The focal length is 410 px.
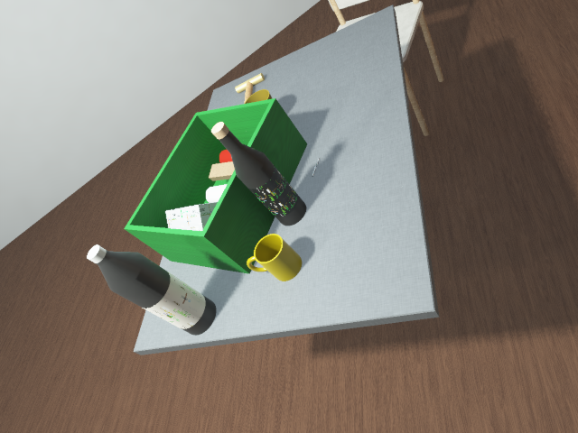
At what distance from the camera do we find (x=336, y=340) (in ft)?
5.406

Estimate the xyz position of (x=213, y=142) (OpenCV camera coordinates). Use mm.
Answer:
(-227, -222, 1242)

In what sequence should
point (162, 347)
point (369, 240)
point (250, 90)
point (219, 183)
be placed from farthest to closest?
point (250, 90) > point (219, 183) > point (162, 347) > point (369, 240)

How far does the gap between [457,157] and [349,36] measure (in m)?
0.822

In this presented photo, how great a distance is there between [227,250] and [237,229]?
0.055 m

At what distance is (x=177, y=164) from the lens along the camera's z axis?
3.743 feet

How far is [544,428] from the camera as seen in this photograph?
3.836 feet

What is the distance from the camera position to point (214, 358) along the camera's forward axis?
6.258 ft

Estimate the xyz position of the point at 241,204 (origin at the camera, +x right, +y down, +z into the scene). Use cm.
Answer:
(-10.8, -2.8, 93.7)

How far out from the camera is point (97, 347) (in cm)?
238.5

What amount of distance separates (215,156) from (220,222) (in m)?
0.418

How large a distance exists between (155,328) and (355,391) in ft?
2.698

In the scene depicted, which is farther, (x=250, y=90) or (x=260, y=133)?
(x=250, y=90)

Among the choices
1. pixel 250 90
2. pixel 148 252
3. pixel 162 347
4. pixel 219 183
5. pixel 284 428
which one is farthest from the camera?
pixel 148 252

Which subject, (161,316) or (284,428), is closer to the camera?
(161,316)

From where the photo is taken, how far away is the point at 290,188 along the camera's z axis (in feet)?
3.084

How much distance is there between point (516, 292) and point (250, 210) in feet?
3.321

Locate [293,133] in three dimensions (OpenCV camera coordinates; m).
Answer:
(0.011, -0.219, 1.080)

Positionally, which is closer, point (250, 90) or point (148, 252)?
point (250, 90)

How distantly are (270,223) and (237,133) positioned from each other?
0.326 meters

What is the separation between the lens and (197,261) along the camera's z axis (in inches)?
40.99

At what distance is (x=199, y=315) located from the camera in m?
0.906

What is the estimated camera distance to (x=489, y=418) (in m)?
1.248
